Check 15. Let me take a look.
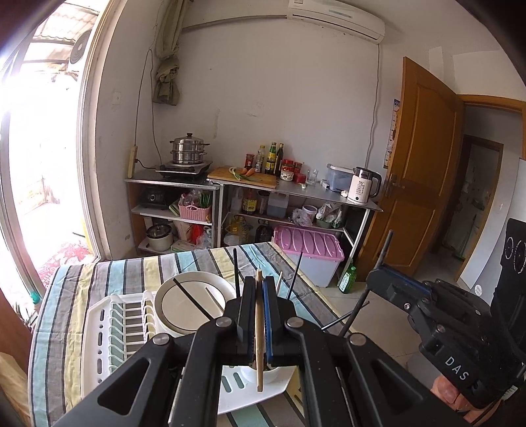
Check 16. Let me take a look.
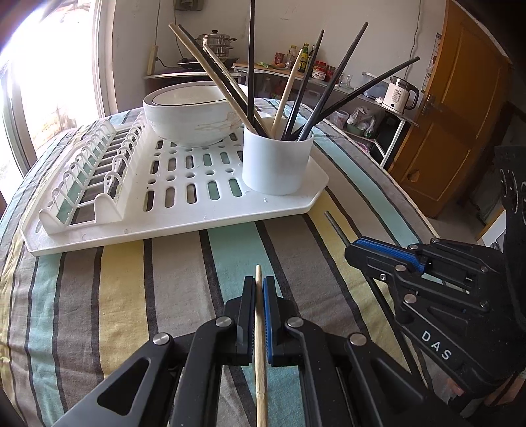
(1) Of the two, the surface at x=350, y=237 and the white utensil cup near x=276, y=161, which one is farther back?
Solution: surface at x=350, y=237
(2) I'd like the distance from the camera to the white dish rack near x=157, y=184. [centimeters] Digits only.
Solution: 19.8
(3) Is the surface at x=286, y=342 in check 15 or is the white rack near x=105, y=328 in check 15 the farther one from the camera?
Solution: white rack near x=105, y=328 in check 15
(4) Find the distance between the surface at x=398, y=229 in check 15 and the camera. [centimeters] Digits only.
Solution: 139.9
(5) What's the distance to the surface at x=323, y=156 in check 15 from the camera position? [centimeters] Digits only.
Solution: 153.8
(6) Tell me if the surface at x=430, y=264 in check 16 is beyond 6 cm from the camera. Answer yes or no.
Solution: Yes.
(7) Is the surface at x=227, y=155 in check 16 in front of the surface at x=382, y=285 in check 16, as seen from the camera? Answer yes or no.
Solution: No.
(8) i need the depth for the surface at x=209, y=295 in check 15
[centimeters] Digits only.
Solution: 36.5
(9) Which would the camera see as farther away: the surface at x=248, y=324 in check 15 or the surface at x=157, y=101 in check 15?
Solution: surface at x=157, y=101 in check 15
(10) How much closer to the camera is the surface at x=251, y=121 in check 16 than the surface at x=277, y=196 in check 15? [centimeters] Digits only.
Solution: 139.4
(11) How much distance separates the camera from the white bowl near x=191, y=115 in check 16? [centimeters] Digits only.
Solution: 18.8
